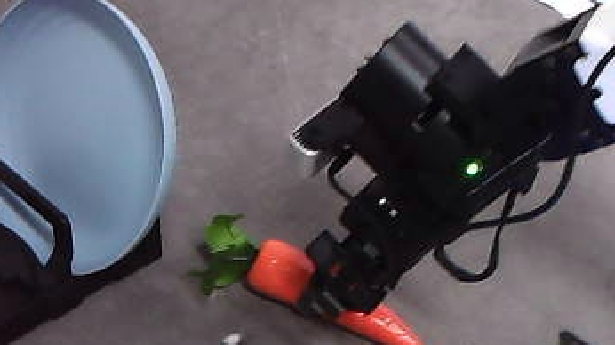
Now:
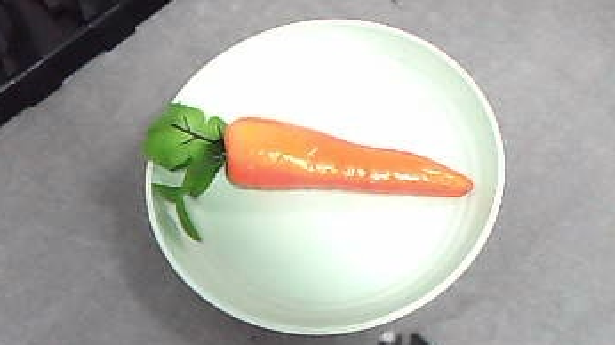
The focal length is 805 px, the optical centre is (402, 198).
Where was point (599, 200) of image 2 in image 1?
out of view
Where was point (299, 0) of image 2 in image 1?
out of view
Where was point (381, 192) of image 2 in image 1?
out of view
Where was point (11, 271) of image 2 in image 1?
out of view
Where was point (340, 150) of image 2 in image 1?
out of view
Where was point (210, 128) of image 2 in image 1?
out of view
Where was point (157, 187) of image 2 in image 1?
out of view
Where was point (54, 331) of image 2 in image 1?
out of view
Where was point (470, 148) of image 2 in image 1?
out of view
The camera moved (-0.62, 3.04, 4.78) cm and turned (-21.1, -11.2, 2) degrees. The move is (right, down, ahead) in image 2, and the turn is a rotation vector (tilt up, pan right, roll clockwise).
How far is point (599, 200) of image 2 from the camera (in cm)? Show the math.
Same point in image 1: out of view, so can't triangulate
Depth ≈ 46.5 cm
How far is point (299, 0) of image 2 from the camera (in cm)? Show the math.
Same point in image 1: out of view, so can't triangulate
Depth ≈ 53.8 cm
